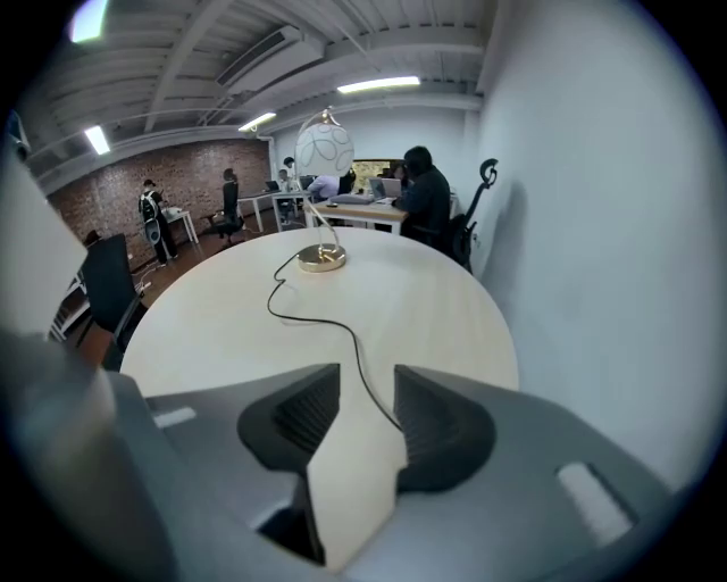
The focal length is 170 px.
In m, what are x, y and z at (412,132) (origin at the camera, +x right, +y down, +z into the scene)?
(0.966, -3.026, 2.676)

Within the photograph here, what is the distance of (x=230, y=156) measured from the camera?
332.2 centimetres

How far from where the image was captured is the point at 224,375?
8.43 inches

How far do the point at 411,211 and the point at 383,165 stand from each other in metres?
3.030

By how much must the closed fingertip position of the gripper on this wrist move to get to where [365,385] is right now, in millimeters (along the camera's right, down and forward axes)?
(8, 91, 117)

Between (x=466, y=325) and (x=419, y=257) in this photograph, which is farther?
(x=419, y=257)

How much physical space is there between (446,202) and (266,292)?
1.325 meters

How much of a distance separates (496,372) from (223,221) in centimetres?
322.0

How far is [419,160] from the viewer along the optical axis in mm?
1063

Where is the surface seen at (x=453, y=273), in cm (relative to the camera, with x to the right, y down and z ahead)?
(26.8, -3.4, 47.8)

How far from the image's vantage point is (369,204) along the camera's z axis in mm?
1289

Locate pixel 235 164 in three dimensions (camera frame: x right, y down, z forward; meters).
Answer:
(-3.598, -3.376, 3.536)

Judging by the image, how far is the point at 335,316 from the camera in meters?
0.335

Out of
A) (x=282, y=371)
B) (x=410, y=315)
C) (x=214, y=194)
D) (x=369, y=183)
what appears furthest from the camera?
(x=214, y=194)

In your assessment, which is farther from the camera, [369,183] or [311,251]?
[369,183]

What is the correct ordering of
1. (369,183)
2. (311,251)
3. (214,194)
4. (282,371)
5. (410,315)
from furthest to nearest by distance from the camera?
(214,194), (369,183), (311,251), (410,315), (282,371)

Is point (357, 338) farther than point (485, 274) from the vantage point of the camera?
No

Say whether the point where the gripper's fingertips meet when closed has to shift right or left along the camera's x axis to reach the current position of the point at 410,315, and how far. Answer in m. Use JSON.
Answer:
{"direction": "right", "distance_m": 0.102}

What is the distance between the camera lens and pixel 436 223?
1.169 metres

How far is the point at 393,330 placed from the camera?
0.310 m

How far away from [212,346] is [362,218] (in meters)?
1.047

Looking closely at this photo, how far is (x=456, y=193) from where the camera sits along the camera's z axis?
9.500 feet

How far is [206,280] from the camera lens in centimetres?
42.9

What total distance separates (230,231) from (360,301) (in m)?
2.797

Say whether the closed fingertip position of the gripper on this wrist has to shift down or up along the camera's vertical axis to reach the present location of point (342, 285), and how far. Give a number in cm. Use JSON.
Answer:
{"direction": "up", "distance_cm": 5.0}

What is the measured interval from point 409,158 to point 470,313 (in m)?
1.262

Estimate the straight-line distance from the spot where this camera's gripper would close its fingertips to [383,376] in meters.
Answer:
0.158
